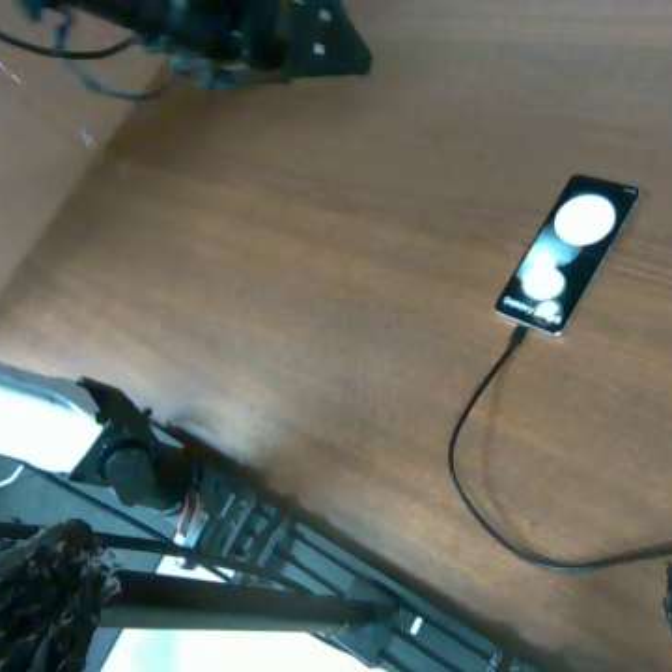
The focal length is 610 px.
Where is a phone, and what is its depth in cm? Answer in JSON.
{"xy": [588, 215], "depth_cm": 58.5}
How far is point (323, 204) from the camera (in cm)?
74.2
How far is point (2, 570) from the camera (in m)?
0.074
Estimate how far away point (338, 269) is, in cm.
68.6
